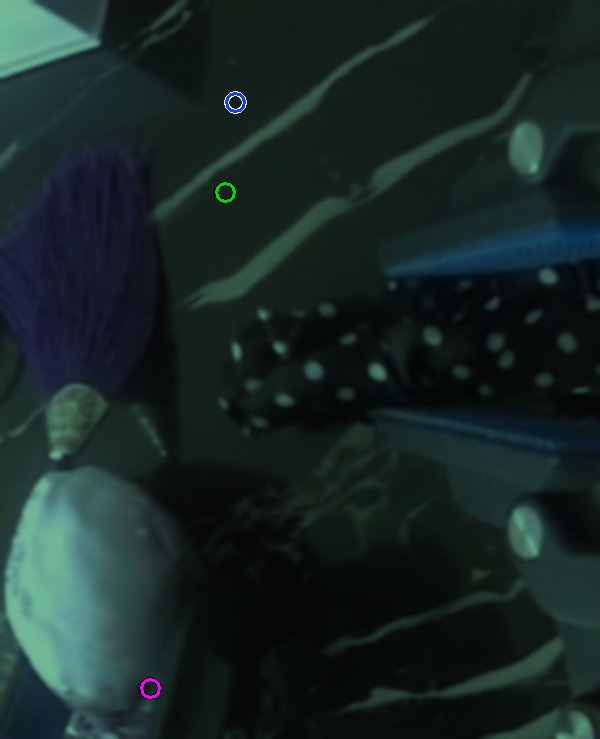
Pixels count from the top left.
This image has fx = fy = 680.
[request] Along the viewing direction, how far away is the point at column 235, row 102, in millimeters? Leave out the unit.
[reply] 166
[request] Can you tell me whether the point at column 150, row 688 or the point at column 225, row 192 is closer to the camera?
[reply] point at column 150, row 688
